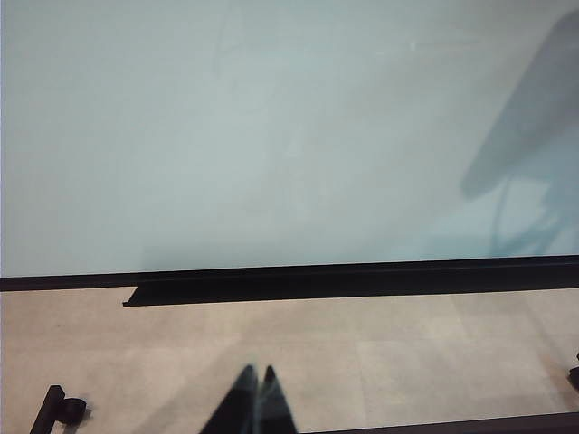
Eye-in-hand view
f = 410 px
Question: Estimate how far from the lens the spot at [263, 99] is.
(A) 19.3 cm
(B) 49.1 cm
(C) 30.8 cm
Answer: C

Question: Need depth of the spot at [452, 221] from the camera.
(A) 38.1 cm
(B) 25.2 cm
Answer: A

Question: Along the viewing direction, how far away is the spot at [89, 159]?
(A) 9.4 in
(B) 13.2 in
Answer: B

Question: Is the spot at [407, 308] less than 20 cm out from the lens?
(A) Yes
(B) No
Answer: B

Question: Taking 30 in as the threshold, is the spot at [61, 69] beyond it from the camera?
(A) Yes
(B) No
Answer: B

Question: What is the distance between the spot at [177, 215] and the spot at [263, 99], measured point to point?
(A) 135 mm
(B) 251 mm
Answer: A

